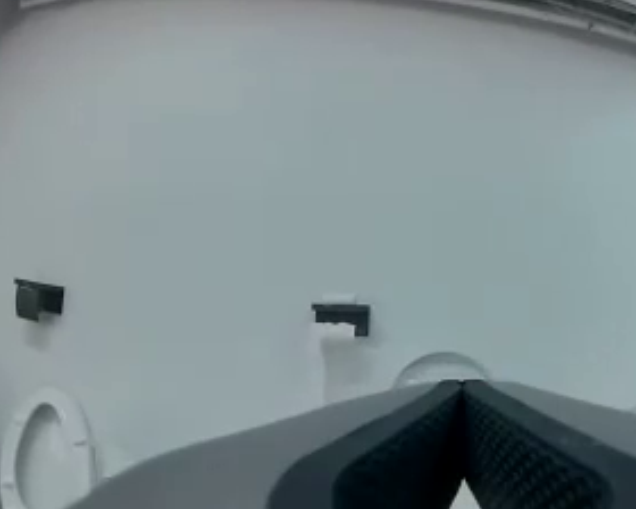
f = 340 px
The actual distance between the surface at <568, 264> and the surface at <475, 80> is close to 86.6 centimetres.
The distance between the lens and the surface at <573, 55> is 118.7 centimetres.
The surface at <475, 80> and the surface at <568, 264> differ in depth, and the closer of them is the surface at <568, 264>.
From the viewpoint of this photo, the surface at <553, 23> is 123.3 centimetres away.
